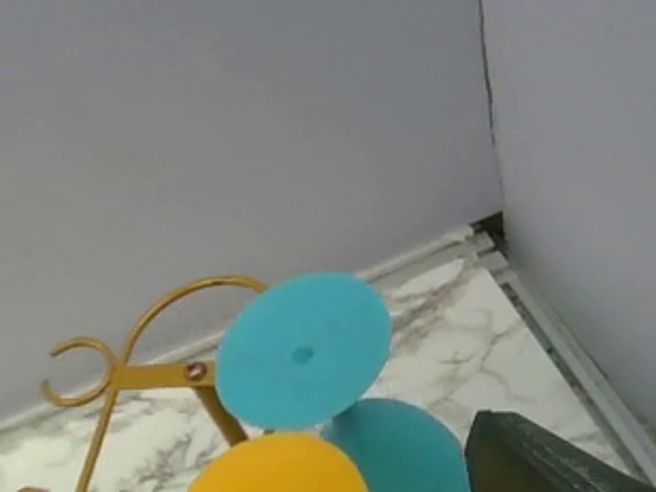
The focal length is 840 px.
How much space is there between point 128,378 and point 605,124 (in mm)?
377

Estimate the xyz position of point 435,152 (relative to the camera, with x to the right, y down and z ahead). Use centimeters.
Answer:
(9.6, -8.3, 78.2)

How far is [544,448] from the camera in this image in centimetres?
12.1

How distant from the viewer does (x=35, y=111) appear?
2.048ft

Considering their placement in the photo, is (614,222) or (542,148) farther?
(542,148)

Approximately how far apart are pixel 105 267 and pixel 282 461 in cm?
48.0

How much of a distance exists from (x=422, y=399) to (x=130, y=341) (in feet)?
1.276

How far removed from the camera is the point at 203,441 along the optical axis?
727mm

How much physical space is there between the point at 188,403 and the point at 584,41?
0.447 metres

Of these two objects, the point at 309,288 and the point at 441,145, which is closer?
the point at 309,288

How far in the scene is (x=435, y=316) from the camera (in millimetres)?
772

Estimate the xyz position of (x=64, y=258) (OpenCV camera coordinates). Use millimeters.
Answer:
(-229, 11, 715)

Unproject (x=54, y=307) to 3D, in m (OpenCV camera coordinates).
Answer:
(-0.248, 0.056, 0.742)

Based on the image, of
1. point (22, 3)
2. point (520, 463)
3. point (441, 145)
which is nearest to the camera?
point (520, 463)

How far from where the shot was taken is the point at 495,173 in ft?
2.699

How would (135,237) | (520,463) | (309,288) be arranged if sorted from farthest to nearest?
(135,237), (309,288), (520,463)

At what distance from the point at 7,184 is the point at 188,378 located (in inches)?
14.90

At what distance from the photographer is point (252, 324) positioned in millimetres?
349

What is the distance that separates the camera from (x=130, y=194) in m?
0.699

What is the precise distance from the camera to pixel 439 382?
72.0cm

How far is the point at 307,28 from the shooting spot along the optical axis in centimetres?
66.1

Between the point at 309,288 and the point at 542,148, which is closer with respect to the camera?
the point at 309,288

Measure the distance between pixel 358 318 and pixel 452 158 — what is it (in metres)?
0.485
